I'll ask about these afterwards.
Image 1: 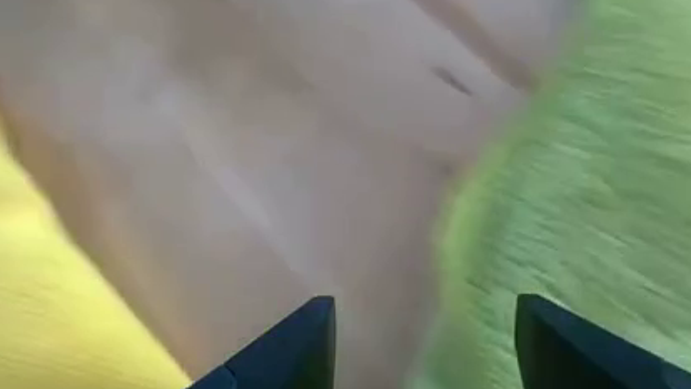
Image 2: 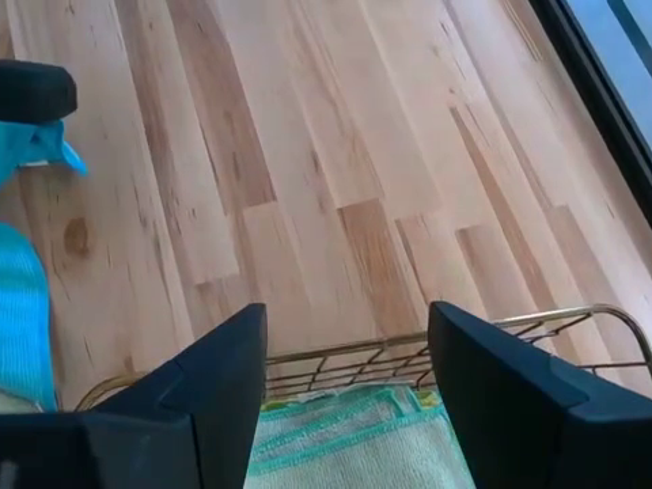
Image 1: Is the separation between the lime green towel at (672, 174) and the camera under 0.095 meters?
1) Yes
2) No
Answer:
2
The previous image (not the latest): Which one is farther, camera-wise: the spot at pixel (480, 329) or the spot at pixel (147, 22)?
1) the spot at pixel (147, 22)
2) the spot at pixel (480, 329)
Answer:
1
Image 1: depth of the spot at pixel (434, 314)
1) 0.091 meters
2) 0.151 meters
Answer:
2
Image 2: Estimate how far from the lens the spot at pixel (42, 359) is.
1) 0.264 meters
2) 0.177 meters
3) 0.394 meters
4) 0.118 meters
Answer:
1
